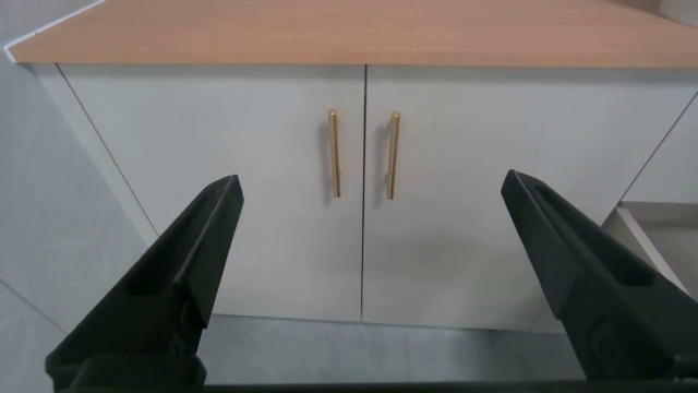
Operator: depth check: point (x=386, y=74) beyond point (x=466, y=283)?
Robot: no
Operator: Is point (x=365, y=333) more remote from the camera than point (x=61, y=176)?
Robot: yes
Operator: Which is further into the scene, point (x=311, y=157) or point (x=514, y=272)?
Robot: Of the pair point (x=311, y=157) and point (x=514, y=272), the one farther out is point (x=514, y=272).
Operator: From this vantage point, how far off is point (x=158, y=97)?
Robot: The distance between the lens and point (x=158, y=97) is 443 millimeters.
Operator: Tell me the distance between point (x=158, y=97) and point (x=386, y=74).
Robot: distance from point (x=158, y=97) to point (x=386, y=74) is roughly 282 millimeters
